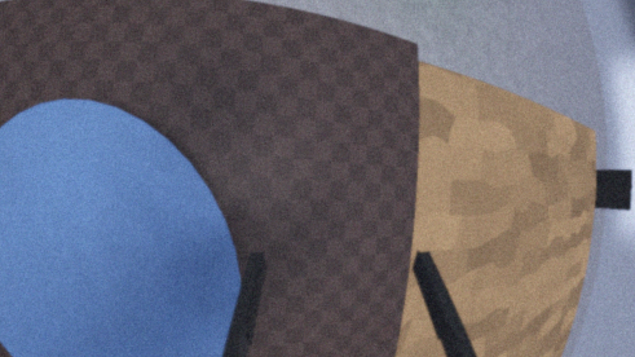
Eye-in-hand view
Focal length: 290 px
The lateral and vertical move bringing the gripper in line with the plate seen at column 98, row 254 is 0.133 meters left and 0.023 meters down.
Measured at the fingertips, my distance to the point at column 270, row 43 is 0.135 meters.
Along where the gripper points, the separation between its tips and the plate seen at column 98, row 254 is 0.017 meters.
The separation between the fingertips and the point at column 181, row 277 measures 0.097 meters.
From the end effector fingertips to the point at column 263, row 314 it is 0.097 meters.
